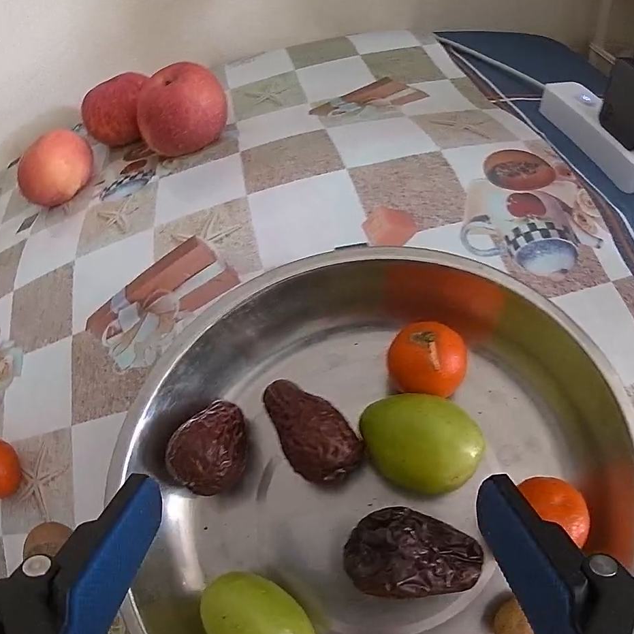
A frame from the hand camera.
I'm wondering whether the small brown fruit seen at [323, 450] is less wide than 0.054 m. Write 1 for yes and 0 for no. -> 1
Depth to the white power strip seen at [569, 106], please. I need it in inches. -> 9.6 in
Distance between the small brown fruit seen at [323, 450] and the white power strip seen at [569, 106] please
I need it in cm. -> 32.7 cm
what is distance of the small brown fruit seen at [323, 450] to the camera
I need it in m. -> 0.161 m
